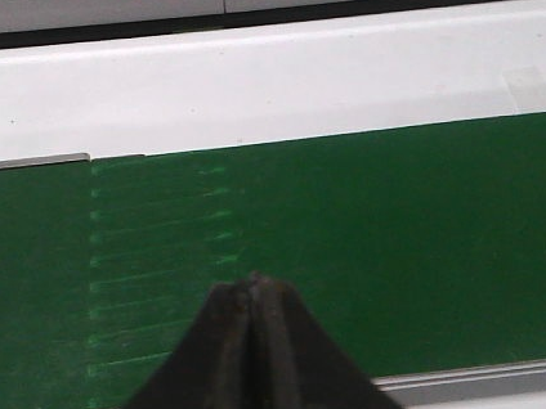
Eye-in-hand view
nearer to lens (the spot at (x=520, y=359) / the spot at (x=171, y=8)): The spot at (x=520, y=359)
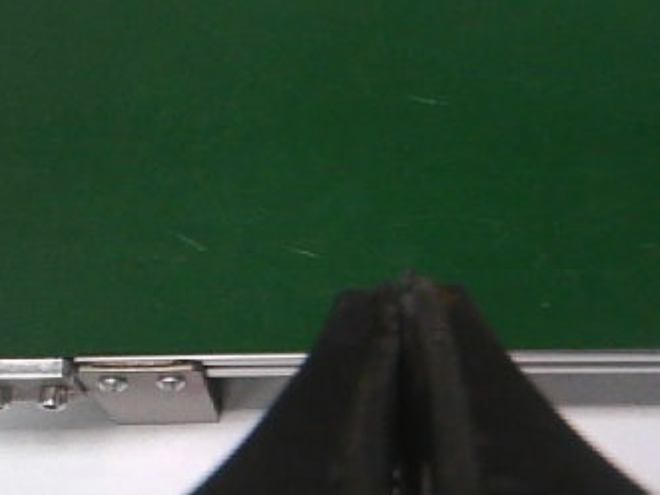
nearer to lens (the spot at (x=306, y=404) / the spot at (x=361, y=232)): The spot at (x=306, y=404)
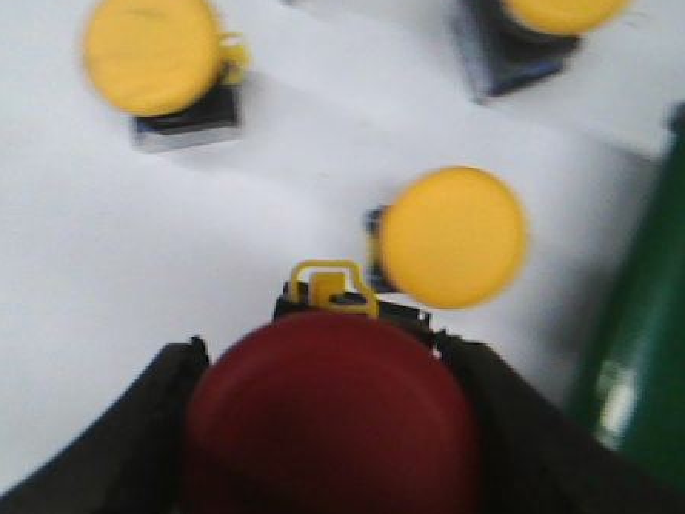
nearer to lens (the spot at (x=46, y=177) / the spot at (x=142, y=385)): The spot at (x=142, y=385)
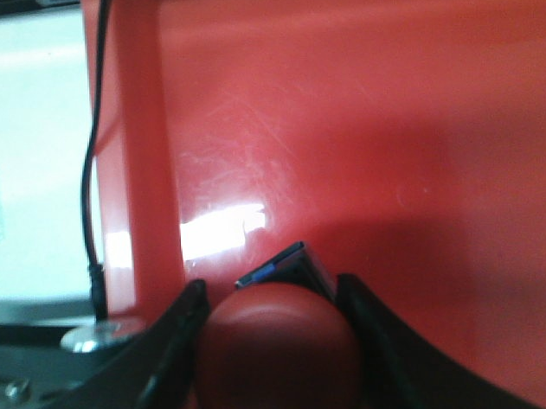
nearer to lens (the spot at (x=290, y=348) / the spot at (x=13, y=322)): The spot at (x=290, y=348)
